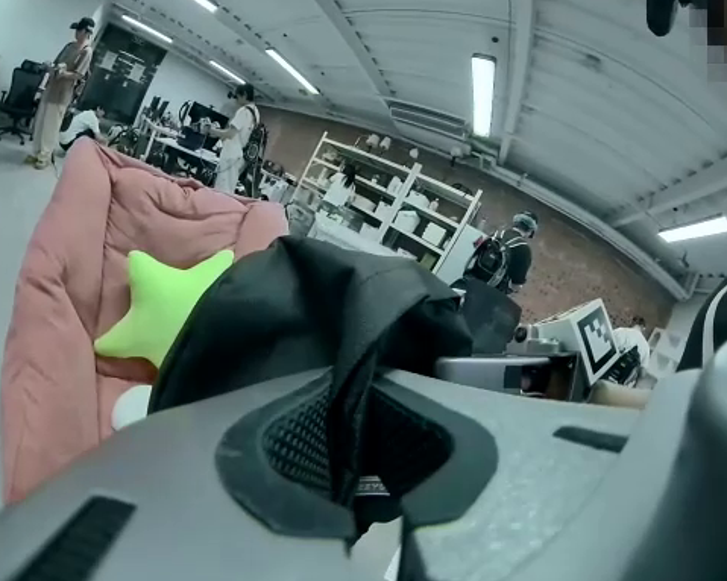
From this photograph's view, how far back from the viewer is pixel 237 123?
1.673 m

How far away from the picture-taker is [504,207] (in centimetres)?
320.8

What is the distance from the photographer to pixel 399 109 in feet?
9.759

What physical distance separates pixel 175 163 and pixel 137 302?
10.450ft

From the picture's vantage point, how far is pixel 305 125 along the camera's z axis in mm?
4126

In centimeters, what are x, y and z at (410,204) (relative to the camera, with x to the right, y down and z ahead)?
(74.3, -131.8, 334.0)

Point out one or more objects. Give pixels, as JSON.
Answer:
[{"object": "seat", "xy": [61, 310]}, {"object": "backpack", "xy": [351, 367]}]

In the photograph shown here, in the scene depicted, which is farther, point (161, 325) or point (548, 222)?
point (548, 222)

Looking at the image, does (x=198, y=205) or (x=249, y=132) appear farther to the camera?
(x=249, y=132)

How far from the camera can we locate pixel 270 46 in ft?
6.897

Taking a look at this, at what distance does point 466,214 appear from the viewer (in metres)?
2.939

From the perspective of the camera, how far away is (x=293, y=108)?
4.162 m

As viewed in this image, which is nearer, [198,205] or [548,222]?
[198,205]

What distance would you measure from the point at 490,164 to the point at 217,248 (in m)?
3.878

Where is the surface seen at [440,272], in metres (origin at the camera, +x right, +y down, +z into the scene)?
(1.108, -0.244, 3.212)

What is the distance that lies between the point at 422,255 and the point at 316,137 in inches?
130.88

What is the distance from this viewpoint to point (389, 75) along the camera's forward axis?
8.023ft

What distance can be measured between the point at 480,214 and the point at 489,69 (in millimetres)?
2310
